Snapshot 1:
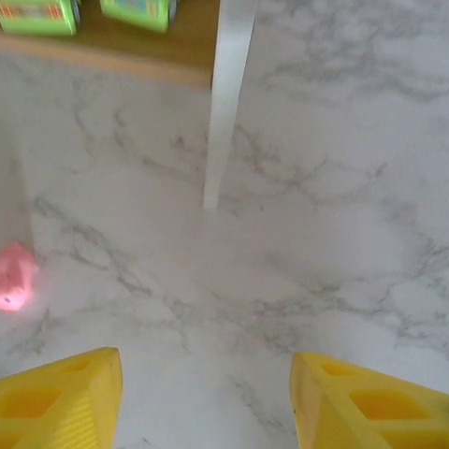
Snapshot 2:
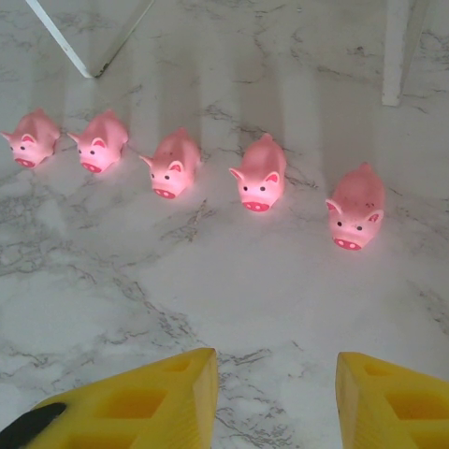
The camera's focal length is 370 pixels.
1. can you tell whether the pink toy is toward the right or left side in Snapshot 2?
right
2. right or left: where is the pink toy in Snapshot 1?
left
